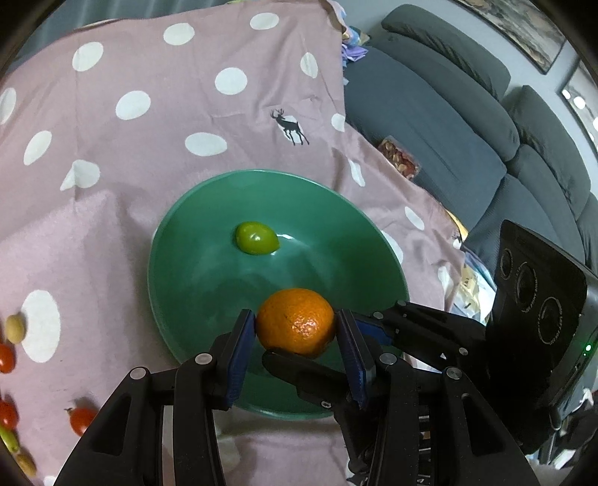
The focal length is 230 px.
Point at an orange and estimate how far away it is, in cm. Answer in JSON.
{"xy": [295, 319], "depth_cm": 10.7}
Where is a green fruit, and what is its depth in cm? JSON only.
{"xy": [256, 238], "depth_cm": 22.5}
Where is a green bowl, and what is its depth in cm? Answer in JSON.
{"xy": [333, 252], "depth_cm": 25.9}
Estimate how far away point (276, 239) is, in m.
0.240
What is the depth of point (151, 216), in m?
0.209
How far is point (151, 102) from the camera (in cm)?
28.8
